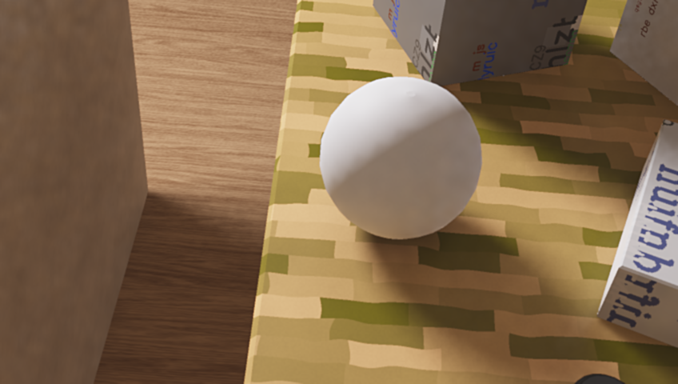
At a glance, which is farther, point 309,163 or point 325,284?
point 309,163

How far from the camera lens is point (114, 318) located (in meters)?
1.104

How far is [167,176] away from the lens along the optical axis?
1.295 meters

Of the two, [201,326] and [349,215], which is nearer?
[349,215]

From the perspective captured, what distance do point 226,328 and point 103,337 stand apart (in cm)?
14.9

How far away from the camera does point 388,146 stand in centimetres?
28.4

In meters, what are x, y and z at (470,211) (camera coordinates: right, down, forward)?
(0.050, 0.007, 0.336)

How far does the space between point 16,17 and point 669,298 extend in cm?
56.4

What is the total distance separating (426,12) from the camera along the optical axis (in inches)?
14.83

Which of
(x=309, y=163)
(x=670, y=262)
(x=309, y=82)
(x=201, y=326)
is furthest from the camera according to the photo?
(x=201, y=326)

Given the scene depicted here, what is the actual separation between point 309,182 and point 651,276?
0.129 meters

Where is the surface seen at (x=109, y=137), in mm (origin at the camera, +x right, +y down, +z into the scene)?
(-263, -63, 1014)

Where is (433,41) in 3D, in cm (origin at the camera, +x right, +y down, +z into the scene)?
(4.0, -6.4, 37.5)

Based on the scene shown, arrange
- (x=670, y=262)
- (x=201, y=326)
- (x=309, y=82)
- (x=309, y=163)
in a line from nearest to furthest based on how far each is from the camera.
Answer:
(x=670, y=262)
(x=309, y=163)
(x=309, y=82)
(x=201, y=326)

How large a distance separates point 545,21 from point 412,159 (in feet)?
0.451

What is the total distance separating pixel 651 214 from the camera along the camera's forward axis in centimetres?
30.2

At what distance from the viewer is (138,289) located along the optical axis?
1140mm

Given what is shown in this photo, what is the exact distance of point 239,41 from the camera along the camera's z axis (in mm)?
1554

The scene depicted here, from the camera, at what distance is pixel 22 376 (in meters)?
0.774

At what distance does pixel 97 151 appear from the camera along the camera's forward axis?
3.168 feet

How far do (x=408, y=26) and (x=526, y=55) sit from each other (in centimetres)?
5.4

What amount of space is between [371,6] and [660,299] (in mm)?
214

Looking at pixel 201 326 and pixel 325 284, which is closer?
pixel 325 284
